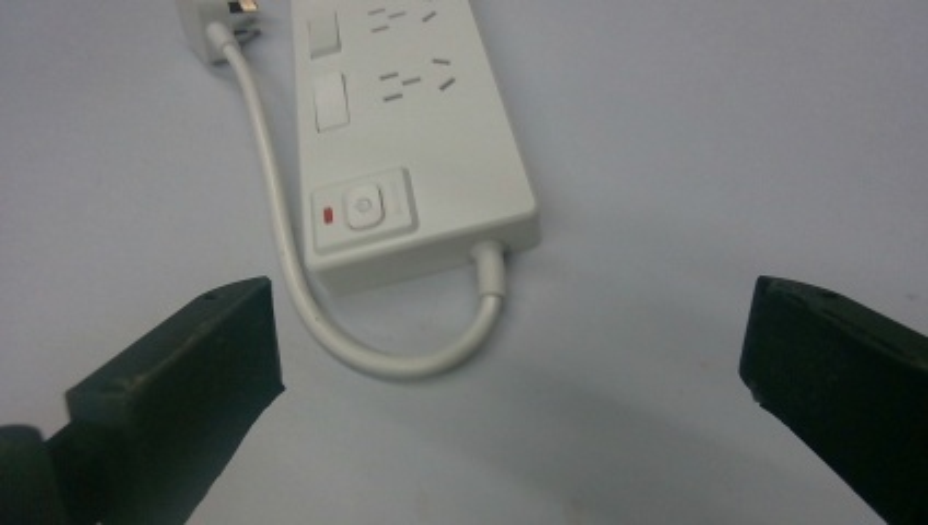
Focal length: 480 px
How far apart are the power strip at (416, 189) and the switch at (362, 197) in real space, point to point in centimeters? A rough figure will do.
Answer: 2
